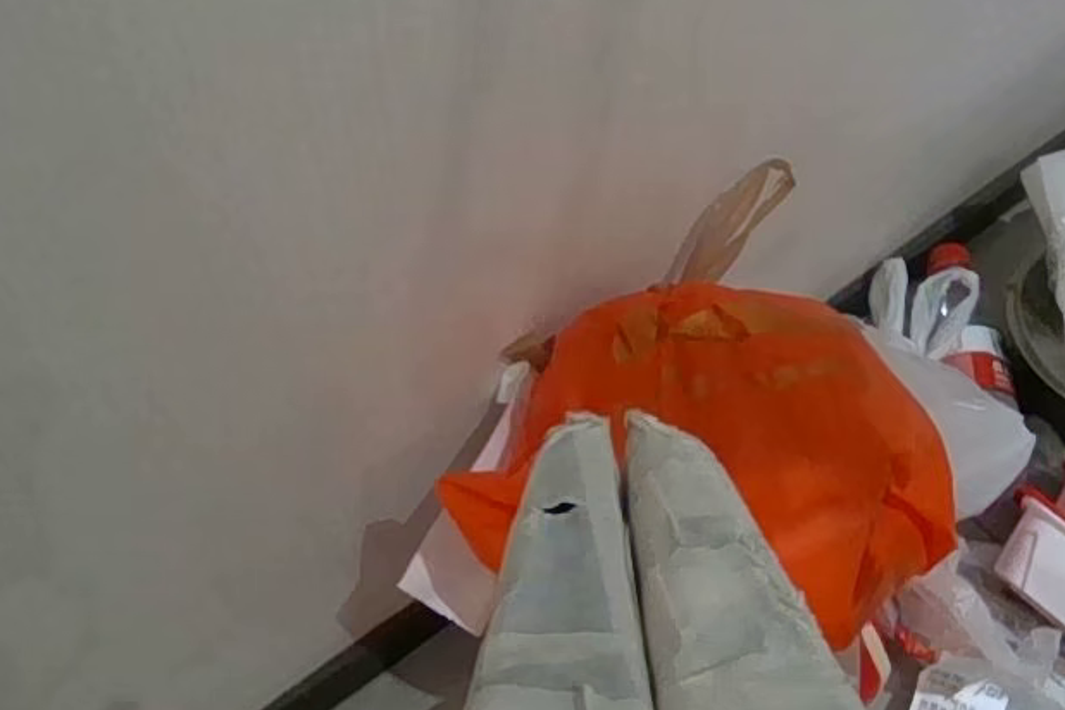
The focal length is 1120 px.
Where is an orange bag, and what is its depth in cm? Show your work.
Location: (743, 362)
Edge pixels: (590, 310), (857, 626)
Size in the image = √((857 − 590)² + (626 − 310)²) = 414 px
Physical size ≈ 20.0 cm
Depth = focal length × physical size / size in the image = 1120 × 20.0 / 414 = 54.1 cm
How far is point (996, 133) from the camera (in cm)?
83.9
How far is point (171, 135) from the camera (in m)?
0.357
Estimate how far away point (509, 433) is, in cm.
57.9
